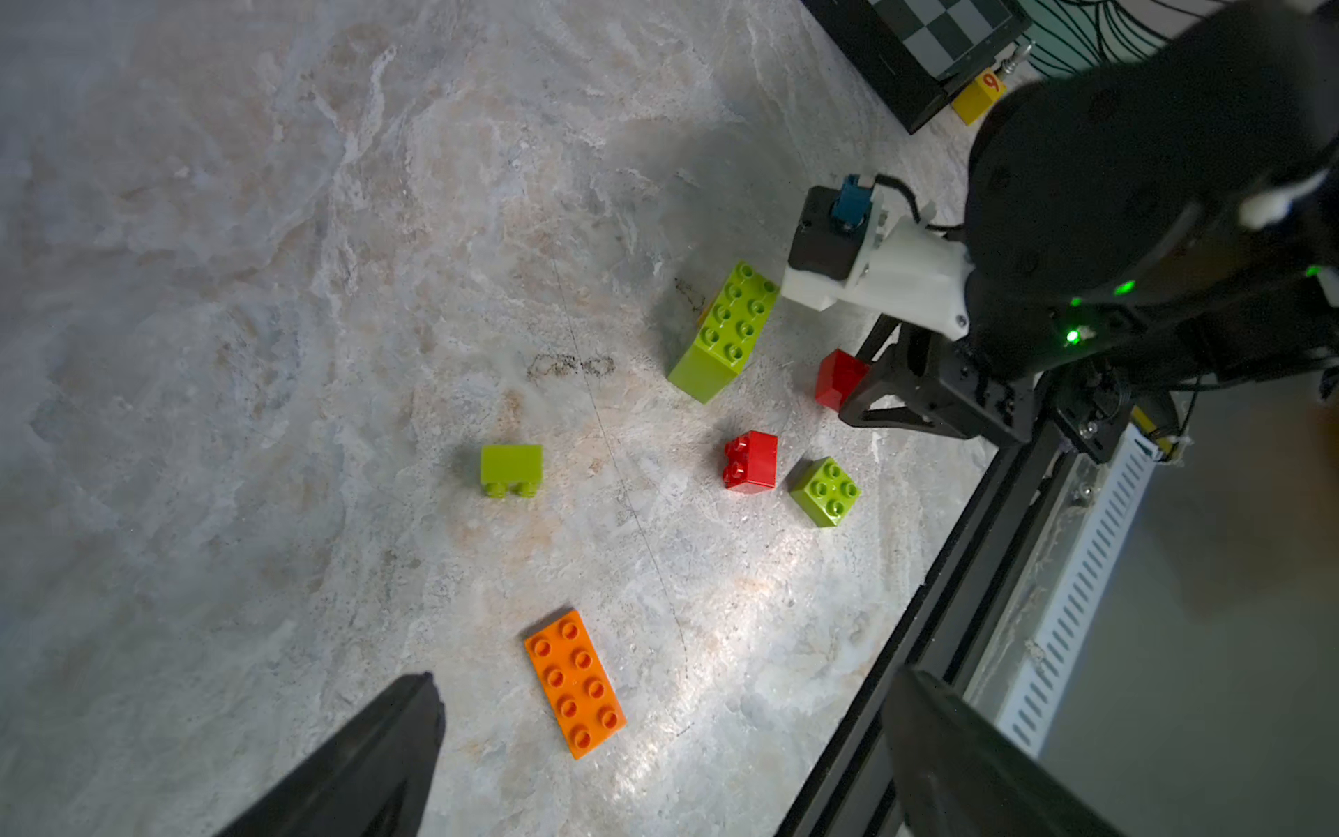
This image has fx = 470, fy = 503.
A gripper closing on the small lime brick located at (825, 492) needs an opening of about 3.7 centimeters.
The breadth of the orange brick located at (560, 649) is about 3.2 centimeters.
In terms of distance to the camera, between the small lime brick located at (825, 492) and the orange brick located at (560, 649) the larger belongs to the small lime brick.
